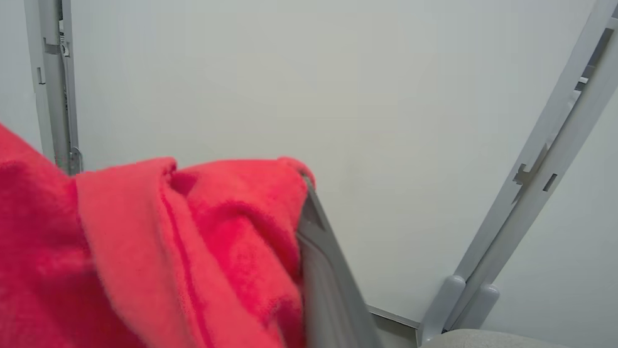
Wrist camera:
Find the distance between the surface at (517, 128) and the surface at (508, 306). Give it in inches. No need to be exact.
16in

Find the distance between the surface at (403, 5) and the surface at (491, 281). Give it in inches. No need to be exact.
23in

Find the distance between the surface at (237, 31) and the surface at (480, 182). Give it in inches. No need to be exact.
22in

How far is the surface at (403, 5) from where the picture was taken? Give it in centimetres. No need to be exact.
54cm

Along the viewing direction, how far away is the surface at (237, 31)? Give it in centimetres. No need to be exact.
60cm

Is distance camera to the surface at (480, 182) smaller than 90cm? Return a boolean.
true

